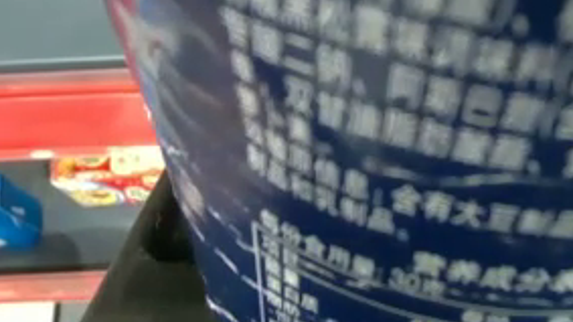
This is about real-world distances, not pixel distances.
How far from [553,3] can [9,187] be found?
663 mm

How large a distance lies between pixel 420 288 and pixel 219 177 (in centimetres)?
1.8

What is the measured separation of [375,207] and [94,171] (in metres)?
0.597

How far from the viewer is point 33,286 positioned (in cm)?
69.0

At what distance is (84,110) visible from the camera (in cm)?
29.2

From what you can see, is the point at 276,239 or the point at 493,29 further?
the point at 276,239

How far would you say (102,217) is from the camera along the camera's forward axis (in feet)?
2.279

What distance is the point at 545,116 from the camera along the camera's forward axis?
3.8 centimetres

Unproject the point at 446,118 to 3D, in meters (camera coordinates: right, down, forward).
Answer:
(0.010, -0.003, 0.040)

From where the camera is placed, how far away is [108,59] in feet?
0.945

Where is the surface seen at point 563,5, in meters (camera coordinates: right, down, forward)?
(0.014, -0.008, 0.033)

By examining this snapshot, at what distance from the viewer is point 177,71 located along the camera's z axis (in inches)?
1.93

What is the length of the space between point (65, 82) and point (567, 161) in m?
0.271

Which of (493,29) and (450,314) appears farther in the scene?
(450,314)

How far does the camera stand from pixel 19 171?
26.84 inches

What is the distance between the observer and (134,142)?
304 mm

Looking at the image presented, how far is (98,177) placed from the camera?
61.5 centimetres

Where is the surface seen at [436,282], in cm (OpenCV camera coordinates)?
(1.2, 0.9, 5.3)

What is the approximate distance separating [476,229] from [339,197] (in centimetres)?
1.0

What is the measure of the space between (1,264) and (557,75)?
2.331ft
